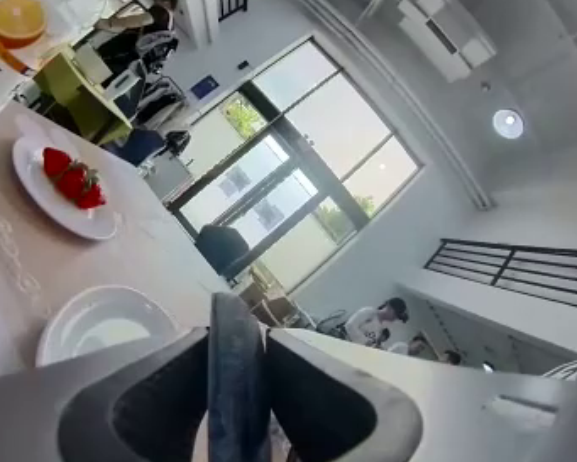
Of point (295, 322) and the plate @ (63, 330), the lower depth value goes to the plate @ (63, 330).
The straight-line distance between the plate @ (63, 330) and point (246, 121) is 4.59 m.
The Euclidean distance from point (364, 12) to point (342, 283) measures 4.78 m.
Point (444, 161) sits 4.69 m from the camera.
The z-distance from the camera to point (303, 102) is 4.35 m.
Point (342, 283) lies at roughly 4.47 m from the camera.
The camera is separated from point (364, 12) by 3.58 m.
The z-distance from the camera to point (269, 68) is 4.18 m.
